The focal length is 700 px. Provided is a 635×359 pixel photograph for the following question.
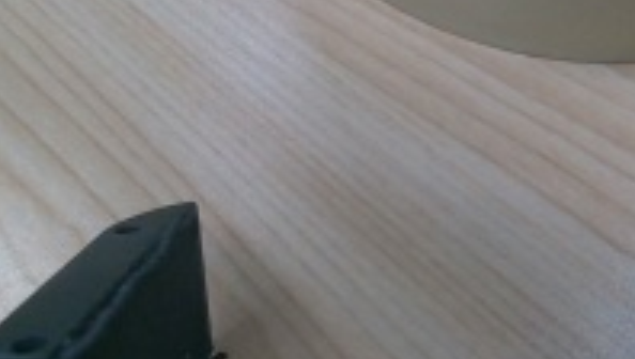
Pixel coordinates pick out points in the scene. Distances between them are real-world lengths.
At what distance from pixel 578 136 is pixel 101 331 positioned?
8.4 centimetres

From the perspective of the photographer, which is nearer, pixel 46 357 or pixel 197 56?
pixel 46 357

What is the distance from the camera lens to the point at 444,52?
12.8cm

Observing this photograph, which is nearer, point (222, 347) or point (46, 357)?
point (46, 357)

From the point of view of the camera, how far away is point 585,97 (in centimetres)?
11.9

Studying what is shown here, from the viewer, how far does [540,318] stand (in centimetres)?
10.0

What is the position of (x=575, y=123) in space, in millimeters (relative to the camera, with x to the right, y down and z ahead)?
(45, -10, 117)

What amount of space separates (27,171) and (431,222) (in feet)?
0.224

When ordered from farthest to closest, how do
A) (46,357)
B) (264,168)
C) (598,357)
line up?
(264,168)
(598,357)
(46,357)

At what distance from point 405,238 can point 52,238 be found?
0.056 metres

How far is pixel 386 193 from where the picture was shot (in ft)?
0.375

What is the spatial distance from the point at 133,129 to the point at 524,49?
0.071 m

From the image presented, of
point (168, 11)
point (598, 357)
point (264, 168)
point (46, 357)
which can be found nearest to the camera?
point (46, 357)

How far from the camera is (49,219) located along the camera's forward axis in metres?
0.120

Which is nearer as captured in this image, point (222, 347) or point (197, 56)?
point (222, 347)

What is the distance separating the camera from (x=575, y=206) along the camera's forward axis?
10.9 cm

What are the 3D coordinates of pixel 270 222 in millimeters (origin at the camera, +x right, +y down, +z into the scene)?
(-7, 7, 114)

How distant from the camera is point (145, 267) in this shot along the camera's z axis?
0.075 meters

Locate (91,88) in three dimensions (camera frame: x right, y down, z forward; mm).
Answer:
(-40, -16, 133)

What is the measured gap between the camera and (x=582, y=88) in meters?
0.120

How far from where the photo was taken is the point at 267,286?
109 mm

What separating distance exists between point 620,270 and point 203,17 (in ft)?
0.293

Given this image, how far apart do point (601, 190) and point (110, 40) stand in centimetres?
9.4
